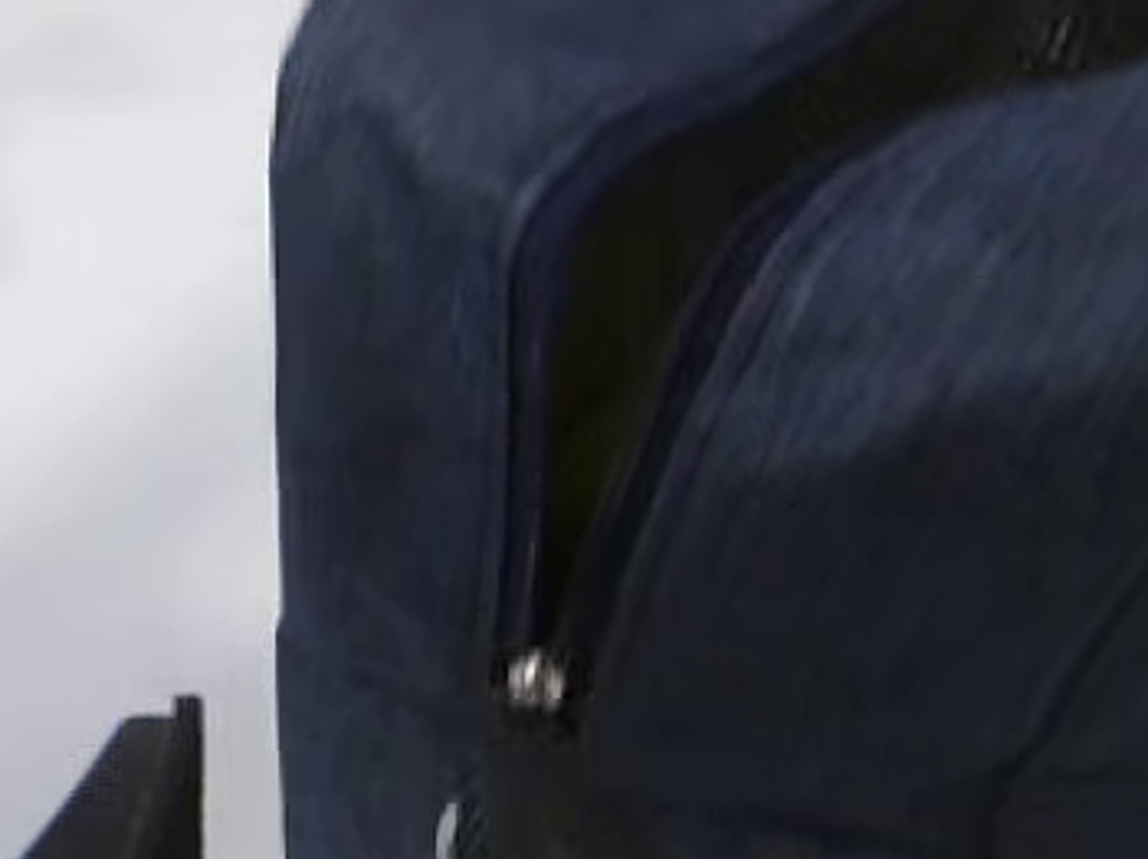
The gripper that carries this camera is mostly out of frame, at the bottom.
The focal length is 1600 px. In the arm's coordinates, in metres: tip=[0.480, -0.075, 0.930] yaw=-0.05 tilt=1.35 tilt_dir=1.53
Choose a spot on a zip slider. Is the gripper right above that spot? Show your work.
Zip slider: at (536, 683)
Where the gripper would land: below the picture
Offset right in the picture: about 0.026 m
Offset up in the picture: about 0.058 m
Picture right, in the arm's axes = (cos(yaw), sin(yaw)) = (cos(-0.05), sin(-0.05)) = (0.999, -0.050)
Picture up, in the arm's axes = (-sin(yaw), cos(yaw)) = (0.050, 0.999)
Move = offset right * picture right + offset up * picture up = 0.026 * (0.999, -0.050) + 0.058 * (0.050, 0.999) = (0.029, 0.057) m
New position = tip + move = (0.480, -0.075) + (0.029, 0.057) = (0.509, -0.018) m
Length of the move = sqrt(0.029^2 + 0.057^2) = 0.064 m
Lined up (within 0.02 m)? 0.064 >= 0.02, so no
